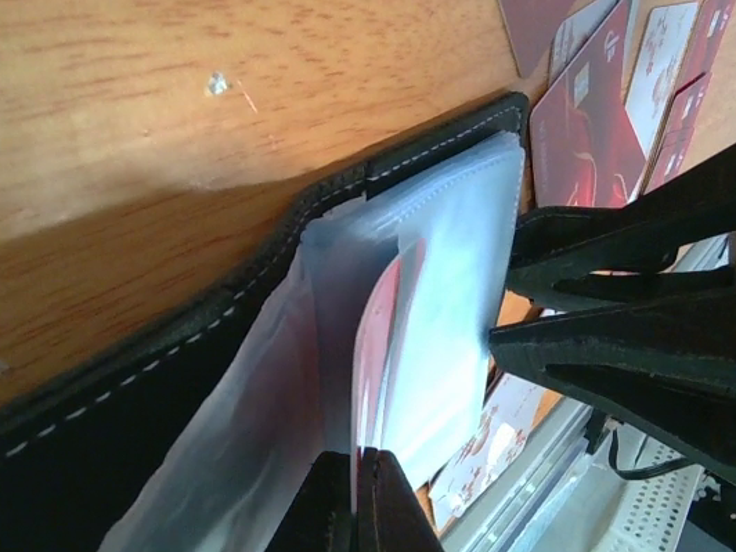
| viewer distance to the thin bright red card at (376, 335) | 102 mm |
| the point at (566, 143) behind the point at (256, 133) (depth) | 87 mm |
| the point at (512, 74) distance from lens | 129 mm |
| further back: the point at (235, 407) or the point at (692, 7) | the point at (692, 7) |
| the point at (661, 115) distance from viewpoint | 241 mm |
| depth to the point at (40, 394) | 67 mm |
